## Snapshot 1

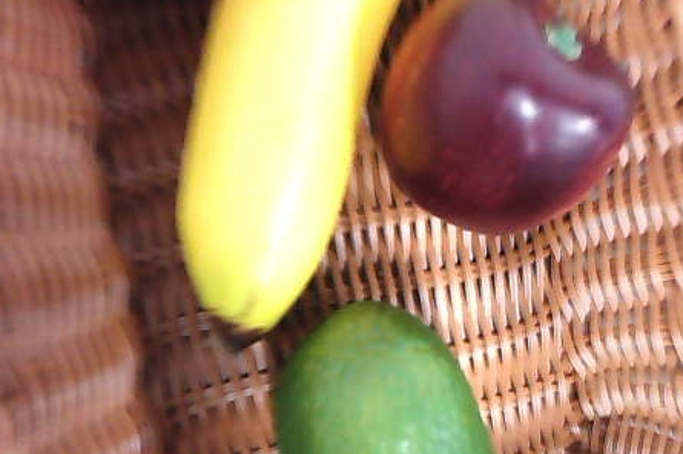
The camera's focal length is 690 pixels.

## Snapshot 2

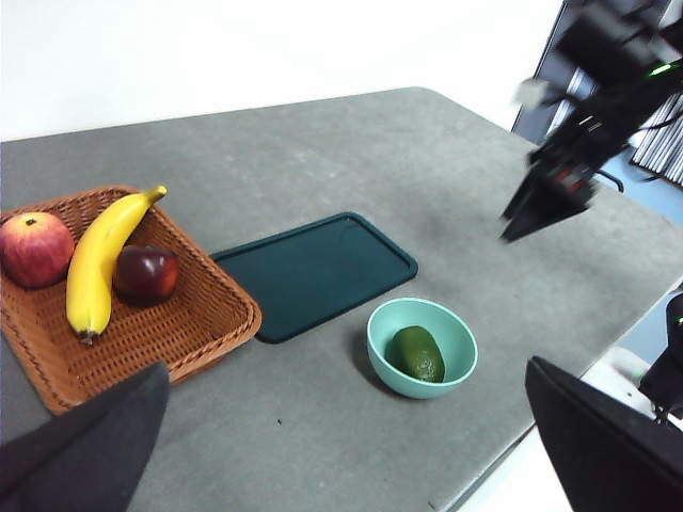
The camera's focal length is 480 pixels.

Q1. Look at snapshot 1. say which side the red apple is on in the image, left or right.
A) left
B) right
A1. B)

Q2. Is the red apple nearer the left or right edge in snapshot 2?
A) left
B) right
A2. A)

